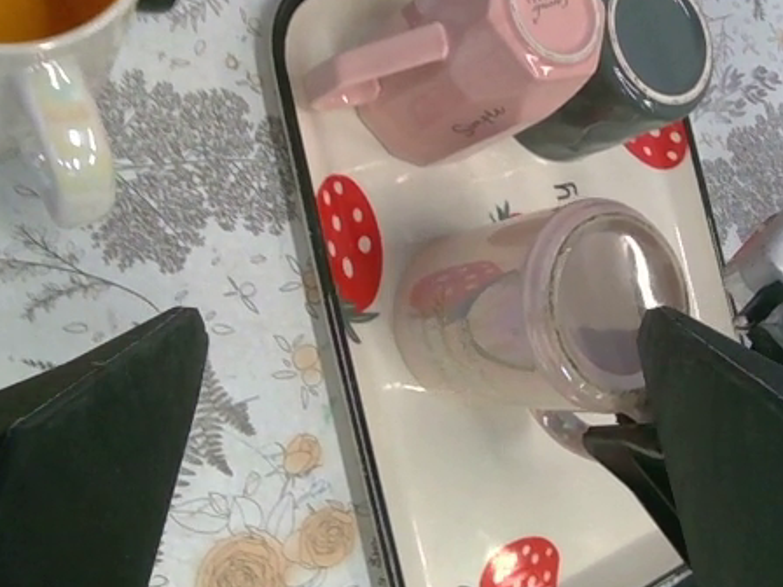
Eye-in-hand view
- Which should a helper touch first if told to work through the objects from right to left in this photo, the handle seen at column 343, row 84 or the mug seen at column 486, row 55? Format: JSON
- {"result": "the mug"}
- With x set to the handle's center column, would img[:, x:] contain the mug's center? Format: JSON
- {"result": "yes"}
